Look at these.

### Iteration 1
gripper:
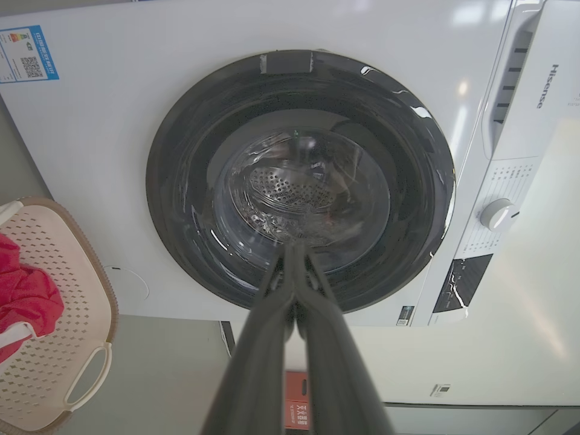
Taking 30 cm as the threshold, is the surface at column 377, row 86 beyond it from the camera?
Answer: Yes.

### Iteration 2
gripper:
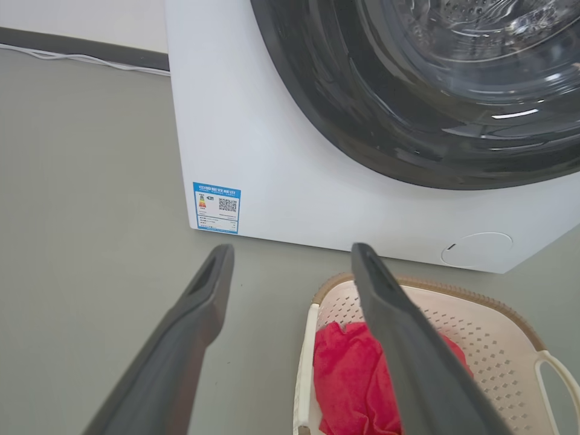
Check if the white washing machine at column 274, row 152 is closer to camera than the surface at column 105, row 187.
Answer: Yes.
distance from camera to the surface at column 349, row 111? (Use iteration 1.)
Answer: Looks like 42.5 cm.
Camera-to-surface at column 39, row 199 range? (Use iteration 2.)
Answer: Looks like 56.5 cm.

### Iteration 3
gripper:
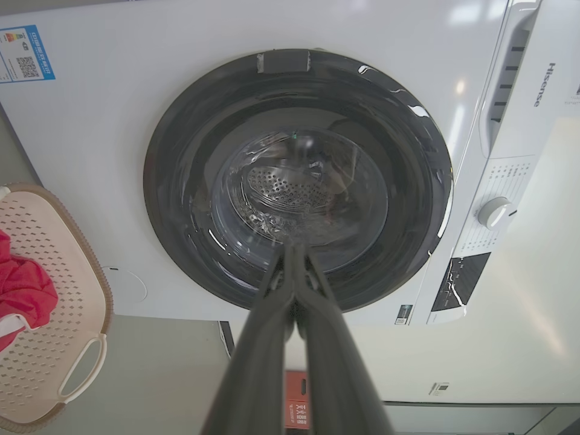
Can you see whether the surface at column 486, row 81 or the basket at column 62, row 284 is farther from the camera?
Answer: The basket at column 62, row 284, by depth.
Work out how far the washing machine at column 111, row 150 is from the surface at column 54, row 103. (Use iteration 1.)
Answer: approx 10.6 cm
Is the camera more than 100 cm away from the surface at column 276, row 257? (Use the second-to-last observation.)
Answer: No.
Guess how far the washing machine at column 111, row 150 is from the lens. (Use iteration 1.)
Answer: The depth is 50.8 cm.
